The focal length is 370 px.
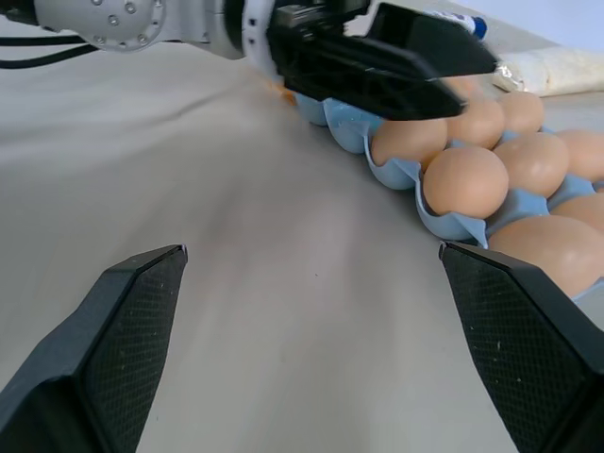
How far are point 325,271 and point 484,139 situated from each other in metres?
0.137

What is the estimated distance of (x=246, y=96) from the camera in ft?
1.051

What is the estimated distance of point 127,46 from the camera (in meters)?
0.221

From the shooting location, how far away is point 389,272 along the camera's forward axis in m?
0.196

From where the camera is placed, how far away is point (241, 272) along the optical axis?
18.2 centimetres

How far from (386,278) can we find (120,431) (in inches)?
5.86

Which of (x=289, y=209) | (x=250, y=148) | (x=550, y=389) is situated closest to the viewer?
(x=550, y=389)

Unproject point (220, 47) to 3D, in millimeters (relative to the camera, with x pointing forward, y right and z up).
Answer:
(226, -46, 107)

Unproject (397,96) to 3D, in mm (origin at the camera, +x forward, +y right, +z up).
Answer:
(165, 44, 56)

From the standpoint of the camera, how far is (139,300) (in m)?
0.073

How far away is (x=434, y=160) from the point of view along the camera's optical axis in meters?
0.203

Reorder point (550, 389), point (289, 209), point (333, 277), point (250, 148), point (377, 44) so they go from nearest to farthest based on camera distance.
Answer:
point (550, 389)
point (377, 44)
point (333, 277)
point (289, 209)
point (250, 148)

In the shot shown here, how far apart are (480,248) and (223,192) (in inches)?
6.32

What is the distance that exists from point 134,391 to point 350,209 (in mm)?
177

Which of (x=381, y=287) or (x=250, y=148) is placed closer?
(x=381, y=287)

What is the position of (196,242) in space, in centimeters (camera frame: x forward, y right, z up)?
(19.3, -5.1, -0.9)

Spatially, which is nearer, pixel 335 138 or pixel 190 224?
pixel 190 224

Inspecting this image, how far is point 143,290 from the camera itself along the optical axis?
75mm

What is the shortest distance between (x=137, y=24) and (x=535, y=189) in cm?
24.3

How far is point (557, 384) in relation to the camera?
0.060m

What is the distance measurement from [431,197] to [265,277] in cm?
9.6

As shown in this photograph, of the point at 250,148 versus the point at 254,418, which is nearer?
the point at 254,418

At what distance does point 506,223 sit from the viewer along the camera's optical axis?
195mm
